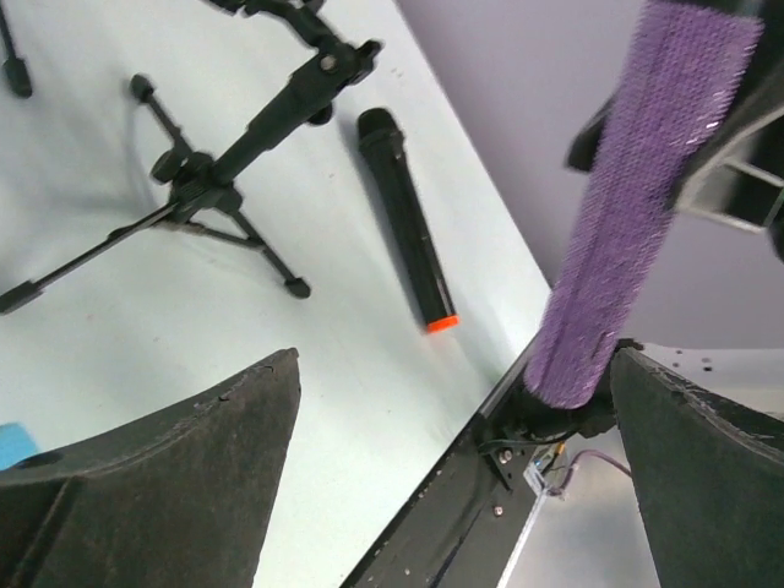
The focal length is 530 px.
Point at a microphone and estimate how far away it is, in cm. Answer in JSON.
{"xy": [382, 137], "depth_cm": 53.9}
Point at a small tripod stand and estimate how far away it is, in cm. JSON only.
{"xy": [199, 177], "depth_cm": 31.7}
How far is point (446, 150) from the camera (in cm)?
71.8
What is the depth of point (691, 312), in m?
0.798
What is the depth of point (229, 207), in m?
0.339
